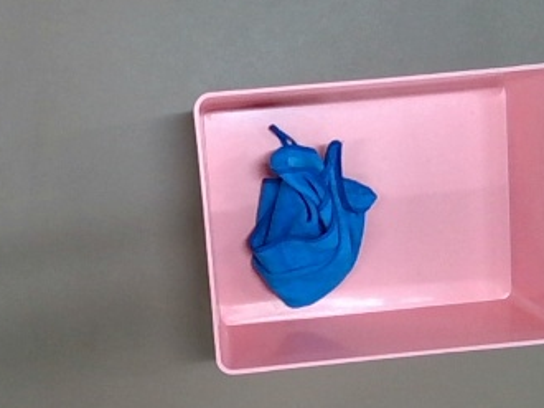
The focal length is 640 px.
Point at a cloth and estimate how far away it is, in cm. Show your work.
Location: (305, 241)
Edge pixels: (258, 211), (363, 231)
Size in pixels = sqrt((363 - 258)^2 + (231 - 211)^2) = 107 px
True size ≈ 10.1 cm
Depth = focal length * true size / size in pixels = 640 * 10.1 / 107 = 60.4 cm
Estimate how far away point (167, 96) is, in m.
0.611
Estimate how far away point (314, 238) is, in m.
0.594
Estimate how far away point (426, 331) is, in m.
0.589
